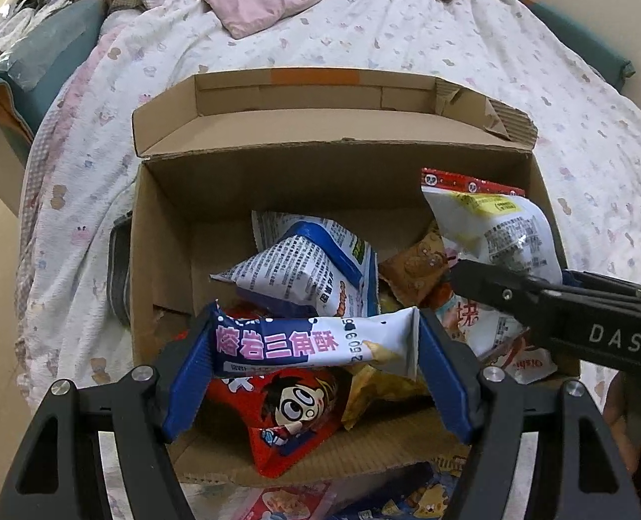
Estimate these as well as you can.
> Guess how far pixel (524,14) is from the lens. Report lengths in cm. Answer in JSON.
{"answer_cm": 60.6}
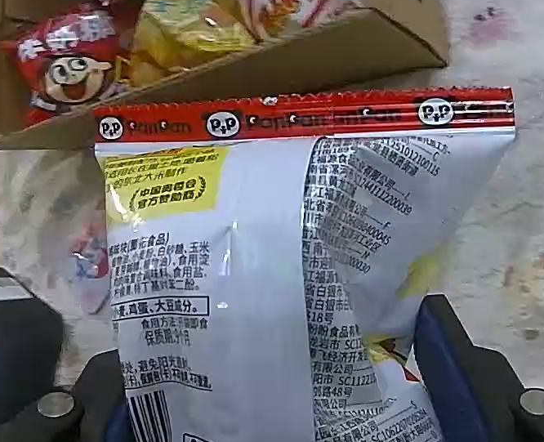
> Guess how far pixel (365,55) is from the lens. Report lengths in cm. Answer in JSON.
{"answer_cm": 18.9}
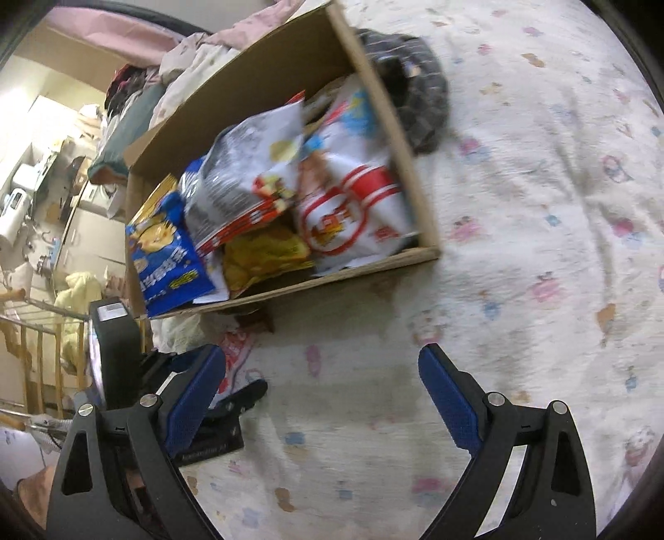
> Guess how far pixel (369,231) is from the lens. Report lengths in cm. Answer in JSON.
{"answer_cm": 14.1}
